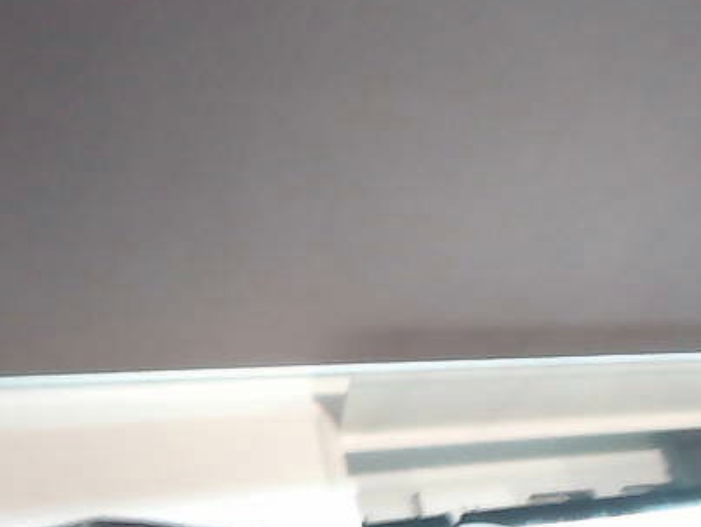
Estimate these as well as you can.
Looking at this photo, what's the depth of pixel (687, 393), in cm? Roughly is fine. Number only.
66
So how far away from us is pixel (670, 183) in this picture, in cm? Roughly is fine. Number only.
51
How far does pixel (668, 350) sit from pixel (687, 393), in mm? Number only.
43
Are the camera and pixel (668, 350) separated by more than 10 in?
Yes.
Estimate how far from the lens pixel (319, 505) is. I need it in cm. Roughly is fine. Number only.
53
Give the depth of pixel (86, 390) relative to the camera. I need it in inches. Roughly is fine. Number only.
21
